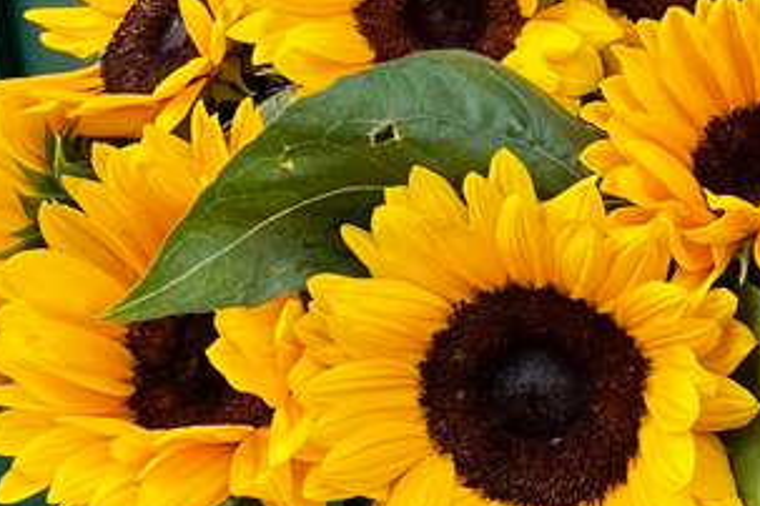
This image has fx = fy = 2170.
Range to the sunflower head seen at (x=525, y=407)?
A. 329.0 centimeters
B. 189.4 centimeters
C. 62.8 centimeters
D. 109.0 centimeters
C
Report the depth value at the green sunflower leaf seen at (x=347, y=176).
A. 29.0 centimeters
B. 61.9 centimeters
B
